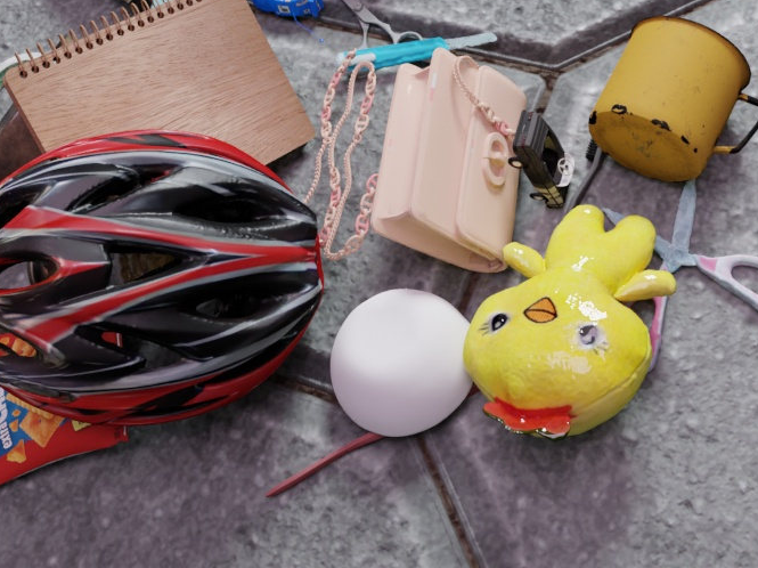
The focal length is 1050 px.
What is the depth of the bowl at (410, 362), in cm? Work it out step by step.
Edges: (402, 288), (402, 437)
True span ≈ 11.1 cm
Apparent span = 437 − 288 = 149 px
Distance from the camera = focal length × true span / apparent span = 1050 × 11.1 / 149 = 78.2 cm
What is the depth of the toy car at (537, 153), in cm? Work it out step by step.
Edges: (517, 127), (565, 200)
True span ≈ 6.8 cm
Apparent span = √((565 − 517)² + (200 − 127)²) = 87 px
Distance from the camera = focal length × true span / apparent span = 1050 × 6.8 / 87 = 82.1 cm
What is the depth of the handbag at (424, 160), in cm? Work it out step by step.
Edges: (443, 49), (444, 262)
True span ≈ 17.8 cm
Apparent span = √((444 − 443)² + (262 − 49)²) = 213 px
Distance from the camera = focal length × true span / apparent span = 1050 × 17.8 / 213 = 87.7 cm
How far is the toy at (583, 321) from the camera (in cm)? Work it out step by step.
Edges: (593, 205), (516, 432)
True span ≈ 17.2 cm
Apparent span = √((593 − 516)² + (432 − 205)²) = 240 px
Distance from the camera = focal length × true span / apparent span = 1050 × 17.2 / 240 = 75.2 cm
